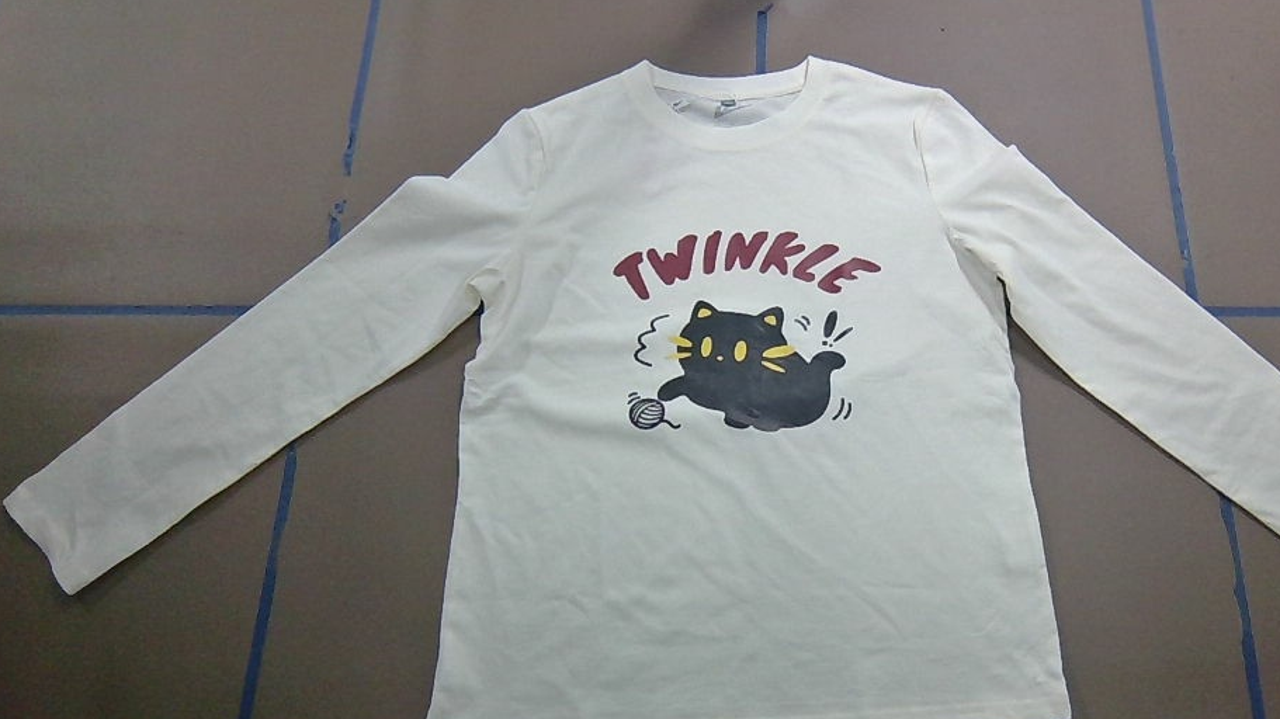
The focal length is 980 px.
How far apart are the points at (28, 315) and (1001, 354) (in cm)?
88.1
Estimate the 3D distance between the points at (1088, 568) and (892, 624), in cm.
17.3
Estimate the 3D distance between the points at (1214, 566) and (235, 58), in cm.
105.0
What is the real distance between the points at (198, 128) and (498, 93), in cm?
29.4
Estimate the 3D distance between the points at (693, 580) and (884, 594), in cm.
15.8
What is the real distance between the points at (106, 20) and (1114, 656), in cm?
116.0
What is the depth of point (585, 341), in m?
0.884
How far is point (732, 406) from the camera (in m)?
0.860
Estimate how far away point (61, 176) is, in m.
0.939
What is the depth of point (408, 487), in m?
0.836
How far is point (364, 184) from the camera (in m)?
0.940
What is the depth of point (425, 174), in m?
0.932
